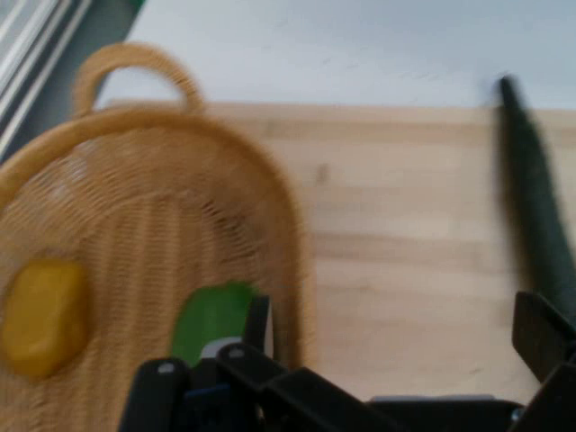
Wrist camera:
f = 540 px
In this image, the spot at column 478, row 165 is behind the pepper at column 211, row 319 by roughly 11.9 cm.
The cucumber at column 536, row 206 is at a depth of 43.3 cm.
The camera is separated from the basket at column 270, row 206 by 44.5 cm.
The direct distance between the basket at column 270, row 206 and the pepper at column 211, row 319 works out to 11.7 cm.
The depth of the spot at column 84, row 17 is 66.1 cm.
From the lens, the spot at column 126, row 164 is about 47.9 cm away.
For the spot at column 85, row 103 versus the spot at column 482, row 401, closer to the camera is the spot at column 482, row 401.
